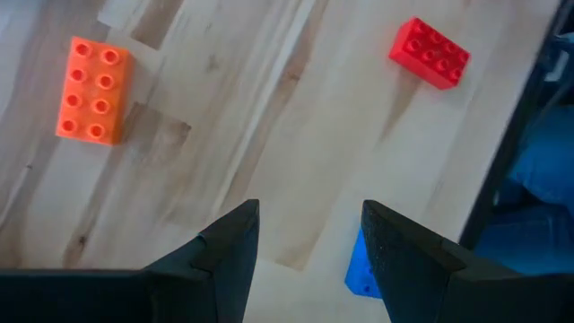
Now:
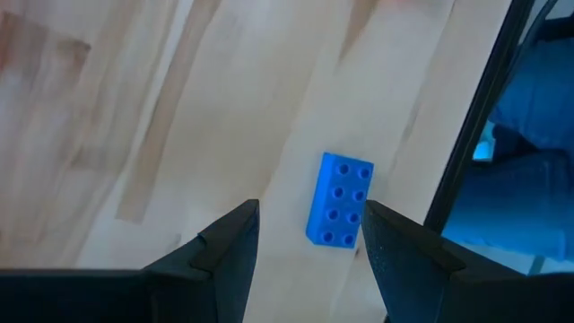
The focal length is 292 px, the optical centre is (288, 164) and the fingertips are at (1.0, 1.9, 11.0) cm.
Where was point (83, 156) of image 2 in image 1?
[176, 213]
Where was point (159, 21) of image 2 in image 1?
[244, 109]
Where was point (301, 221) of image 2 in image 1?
[342, 271]
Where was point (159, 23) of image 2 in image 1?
[244, 110]
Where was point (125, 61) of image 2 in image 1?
[216, 138]
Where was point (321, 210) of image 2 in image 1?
[362, 265]
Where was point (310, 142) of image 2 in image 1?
[353, 202]
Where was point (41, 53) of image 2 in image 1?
[156, 132]
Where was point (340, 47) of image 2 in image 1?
[382, 129]
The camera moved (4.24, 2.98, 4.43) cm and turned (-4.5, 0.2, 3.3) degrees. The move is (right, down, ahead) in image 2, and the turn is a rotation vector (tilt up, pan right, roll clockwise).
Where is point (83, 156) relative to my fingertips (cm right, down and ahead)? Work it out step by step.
Match in image 1: (176, 213)
Lens distortion: small
Corrected for the turn = (176, 213) rotated by (4.5, -0.2, -3.3) degrees = (178, 196)
Parallax in x = 178 - 83 = 95 px
Pixels from centre = 178 - 288 = -110 px
Depth = (focal length * move right - pixels from centre * move ahead) / parallax = (292 * 4.24 - (-110) * 4.43) / 95 = (1238.08 - (-487.3)) / 95 = 1725.38 / 95 = 18.2 cm
Right of the camera ≈ -13.0 cm
Down from the camera ≈ -0.5 cm
Offset = (right, down, depth) - fingertips = (-13.0, -0.5, 18.2) - (1.0, 1.9, 11.0) = (-14.0, -2.4, 7.2) cm
Between the fingers? no
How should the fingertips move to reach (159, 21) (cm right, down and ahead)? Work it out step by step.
Match in image 1: (244, 109)
Lens distortion: small
Corrected for the turn = (244, 109) rotated by (4.5, -0.2, -3.3) degrees = (238, 88)
Parallax in x = 238 - 159 = 79 px
Pixels from centre = 238 - 288 = -50 px
Depth = (focal length * move right - pixels from centre * move ahead) / parallax = (292 * 4.24 - (-50) * 4.43) / 79 = (1238.08 - (-221.5)) / 79 = 1459.58 / 79 = 18.5 cm
Right of the camera = (x - centre x) * depth / focal length = (159 - 288) * 18.5 / 292 = -8.2 cm
Down from the camera = (y - centre y) * depth / focal length = (21 - 164) * 18.5 / 292 = -9.1 cm
Offset = (right, down, depth) - fingertips = (-8.2, -9.1, 18.5) - (1.0, 1.9, 11.0) = (-9.2, -11.0, 7.5) cm
Between the fingers? no
